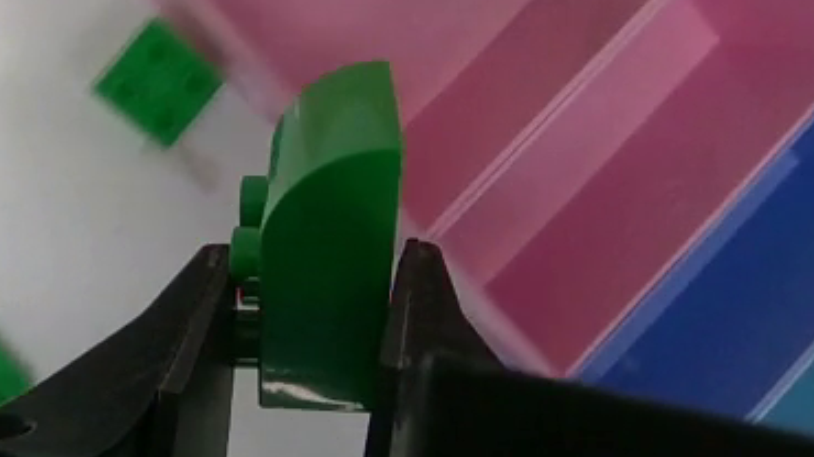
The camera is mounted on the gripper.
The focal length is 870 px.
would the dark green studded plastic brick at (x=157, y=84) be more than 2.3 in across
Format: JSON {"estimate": false}
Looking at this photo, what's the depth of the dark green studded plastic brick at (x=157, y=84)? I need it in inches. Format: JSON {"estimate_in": 11.0}
